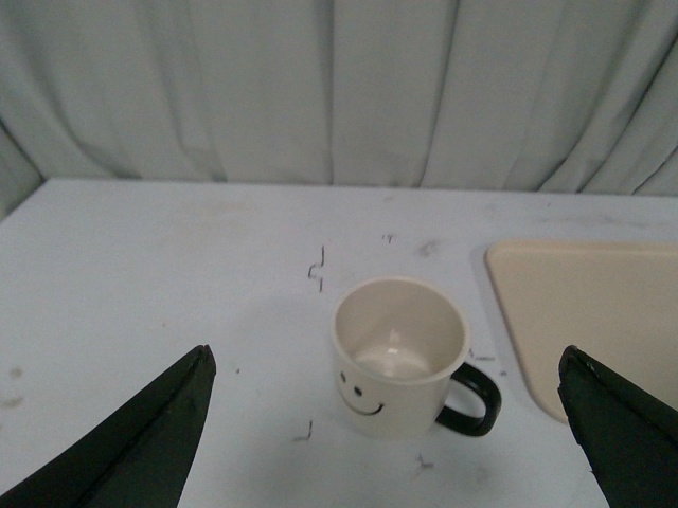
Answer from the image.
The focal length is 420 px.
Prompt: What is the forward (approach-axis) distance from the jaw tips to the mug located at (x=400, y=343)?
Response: 20.6cm

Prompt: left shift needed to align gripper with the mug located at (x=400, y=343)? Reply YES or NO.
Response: NO

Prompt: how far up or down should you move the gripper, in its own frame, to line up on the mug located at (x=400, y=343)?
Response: down by 17.8cm

